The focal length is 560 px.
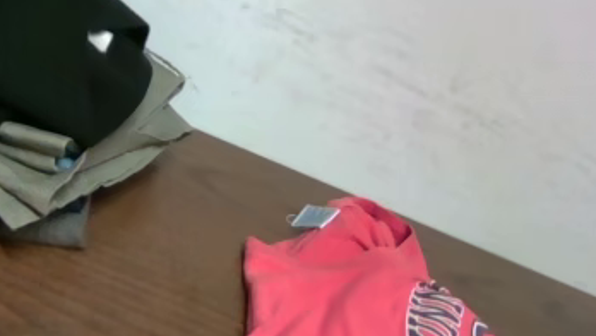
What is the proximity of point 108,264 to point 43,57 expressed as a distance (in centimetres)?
14.0

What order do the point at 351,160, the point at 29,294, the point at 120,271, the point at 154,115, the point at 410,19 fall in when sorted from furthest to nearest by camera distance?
the point at 351,160 → the point at 410,19 → the point at 154,115 → the point at 120,271 → the point at 29,294

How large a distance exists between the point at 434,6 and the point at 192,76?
0.821 feet

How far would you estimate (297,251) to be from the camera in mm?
463

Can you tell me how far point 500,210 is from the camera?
0.71 meters

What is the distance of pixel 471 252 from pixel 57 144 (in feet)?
1.76

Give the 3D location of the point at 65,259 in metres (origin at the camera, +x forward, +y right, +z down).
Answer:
(0.340, -0.151, 0.059)

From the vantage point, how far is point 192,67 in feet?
1.91

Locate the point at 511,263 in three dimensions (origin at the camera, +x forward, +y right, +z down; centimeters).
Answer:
(74.4, 26.4, 12.2)

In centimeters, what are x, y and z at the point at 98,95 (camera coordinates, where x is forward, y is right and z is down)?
(36.1, -13.4, -4.9)

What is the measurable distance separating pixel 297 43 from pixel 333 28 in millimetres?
38

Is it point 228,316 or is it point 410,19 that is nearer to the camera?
point 228,316

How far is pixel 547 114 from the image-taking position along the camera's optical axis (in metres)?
0.66

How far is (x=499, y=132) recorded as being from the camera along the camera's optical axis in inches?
25.99

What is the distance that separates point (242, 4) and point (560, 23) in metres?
0.32

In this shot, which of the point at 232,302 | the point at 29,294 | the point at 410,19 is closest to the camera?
the point at 29,294

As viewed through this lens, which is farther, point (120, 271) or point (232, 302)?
point (232, 302)

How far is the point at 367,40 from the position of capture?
1.950 feet

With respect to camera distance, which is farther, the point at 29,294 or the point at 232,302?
the point at 232,302

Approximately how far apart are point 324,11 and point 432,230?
29.7cm

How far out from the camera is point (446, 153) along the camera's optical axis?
66.5cm

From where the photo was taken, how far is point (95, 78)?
14.20 inches

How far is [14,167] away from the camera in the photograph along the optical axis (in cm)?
31.0
